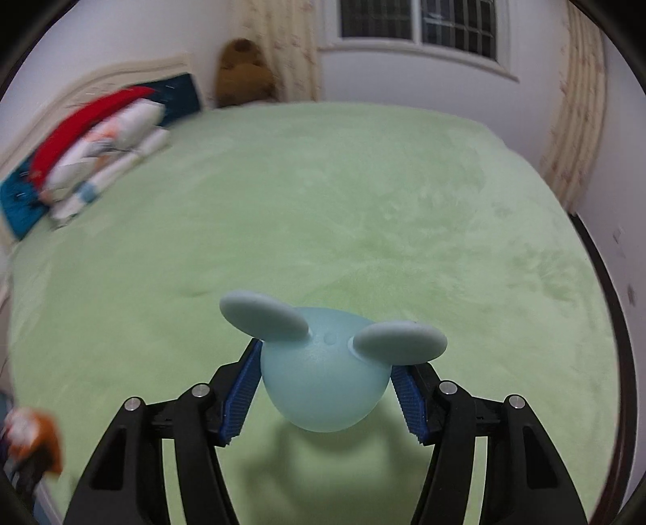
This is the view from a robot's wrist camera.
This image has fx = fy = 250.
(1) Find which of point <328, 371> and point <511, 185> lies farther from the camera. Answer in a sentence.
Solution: Point <511, 185> is further.
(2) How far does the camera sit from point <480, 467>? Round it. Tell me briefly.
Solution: Around 5 in.
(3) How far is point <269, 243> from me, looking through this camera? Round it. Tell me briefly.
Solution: Estimated at 12 in.
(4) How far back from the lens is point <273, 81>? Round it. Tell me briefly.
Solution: Somewhere near 60 in.
